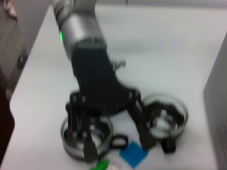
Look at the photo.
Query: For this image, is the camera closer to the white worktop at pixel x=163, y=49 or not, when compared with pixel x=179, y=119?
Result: nope
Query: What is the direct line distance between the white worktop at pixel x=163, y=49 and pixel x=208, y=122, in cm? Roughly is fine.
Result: Somewhere around 21 cm.
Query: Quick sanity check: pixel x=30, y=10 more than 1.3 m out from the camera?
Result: nope
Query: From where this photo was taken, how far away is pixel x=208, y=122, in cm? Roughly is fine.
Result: I'd say 40 cm.
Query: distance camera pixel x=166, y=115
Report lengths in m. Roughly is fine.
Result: 0.39 m from the camera.
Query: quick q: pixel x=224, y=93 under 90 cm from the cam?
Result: yep
